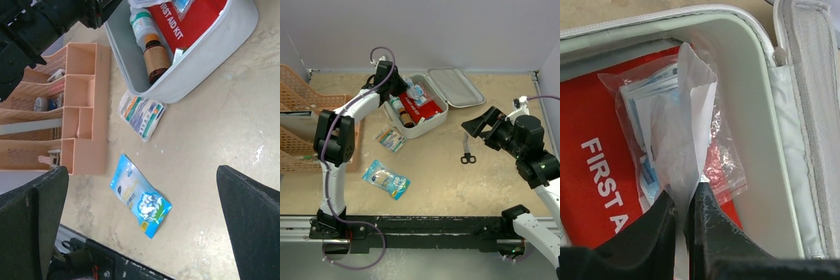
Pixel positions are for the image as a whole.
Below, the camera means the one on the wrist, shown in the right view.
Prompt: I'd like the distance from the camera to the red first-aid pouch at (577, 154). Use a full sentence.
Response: From the lens, the red first-aid pouch at (577, 154) is about 0.204 m away.

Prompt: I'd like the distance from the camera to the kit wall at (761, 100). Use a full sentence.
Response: From the lens, the kit wall at (761, 100) is about 0.232 m away.

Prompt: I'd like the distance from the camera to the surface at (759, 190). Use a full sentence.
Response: From the lens, the surface at (759, 190) is about 0.270 m away.

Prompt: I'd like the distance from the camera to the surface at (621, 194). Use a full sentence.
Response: From the lens, the surface at (621, 194) is about 0.223 m away.

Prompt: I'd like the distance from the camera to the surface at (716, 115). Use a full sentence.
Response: From the lens, the surface at (716, 115) is about 0.254 m away.

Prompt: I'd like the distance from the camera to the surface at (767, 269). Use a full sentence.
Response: From the lens, the surface at (767, 269) is about 0.034 m away.

